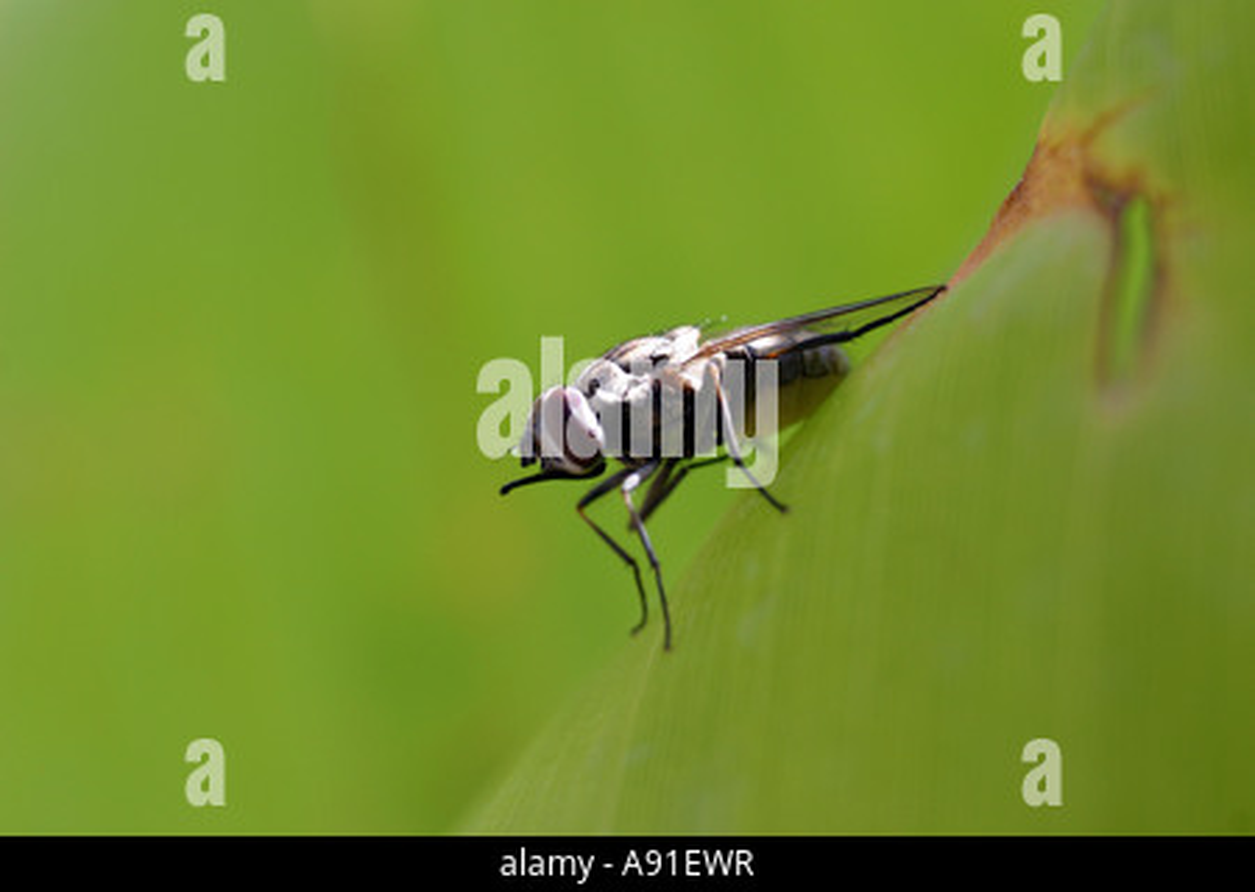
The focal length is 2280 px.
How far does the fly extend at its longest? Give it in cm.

~1.0 centimetres

